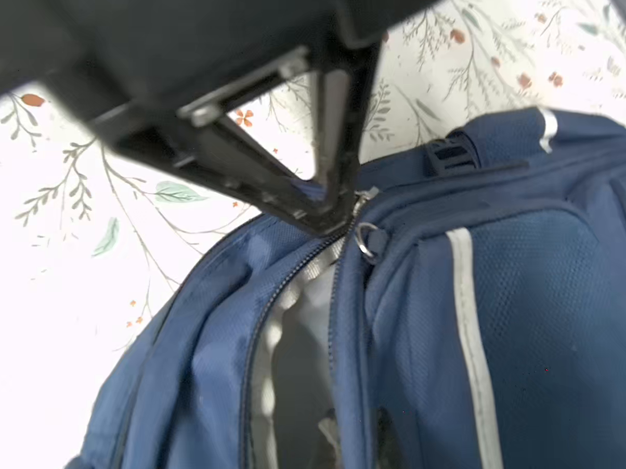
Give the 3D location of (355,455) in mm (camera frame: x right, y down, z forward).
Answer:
(10, 45, 75)

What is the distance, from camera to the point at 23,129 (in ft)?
0.746

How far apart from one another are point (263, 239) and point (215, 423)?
0.065 meters

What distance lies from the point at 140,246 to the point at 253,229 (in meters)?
0.097

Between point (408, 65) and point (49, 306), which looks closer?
point (49, 306)

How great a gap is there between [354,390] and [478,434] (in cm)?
5.5

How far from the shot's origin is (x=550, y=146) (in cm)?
21.3

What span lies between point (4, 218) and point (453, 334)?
0.779 feet

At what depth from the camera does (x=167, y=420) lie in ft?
0.412

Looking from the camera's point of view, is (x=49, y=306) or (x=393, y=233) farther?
(x=49, y=306)

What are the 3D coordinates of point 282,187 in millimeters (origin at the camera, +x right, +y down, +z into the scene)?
(-9, -14, 111)

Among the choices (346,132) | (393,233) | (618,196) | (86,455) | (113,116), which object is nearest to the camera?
(113,116)

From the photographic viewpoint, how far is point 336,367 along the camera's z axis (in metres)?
0.093

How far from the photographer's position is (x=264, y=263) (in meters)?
0.149

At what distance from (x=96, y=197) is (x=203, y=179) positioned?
16.3cm

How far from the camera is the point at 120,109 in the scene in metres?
0.068

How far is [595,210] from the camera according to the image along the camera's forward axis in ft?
0.624

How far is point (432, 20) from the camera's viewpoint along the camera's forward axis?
305 mm

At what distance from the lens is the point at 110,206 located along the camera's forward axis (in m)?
0.222

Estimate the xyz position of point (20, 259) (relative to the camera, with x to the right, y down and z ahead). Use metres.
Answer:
(-0.153, 0.012, 0.209)

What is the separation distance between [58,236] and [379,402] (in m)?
0.197

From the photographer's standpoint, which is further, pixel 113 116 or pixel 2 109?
pixel 2 109

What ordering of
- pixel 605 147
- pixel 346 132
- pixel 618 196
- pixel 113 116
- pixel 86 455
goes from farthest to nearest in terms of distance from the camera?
pixel 605 147
pixel 618 196
pixel 86 455
pixel 346 132
pixel 113 116
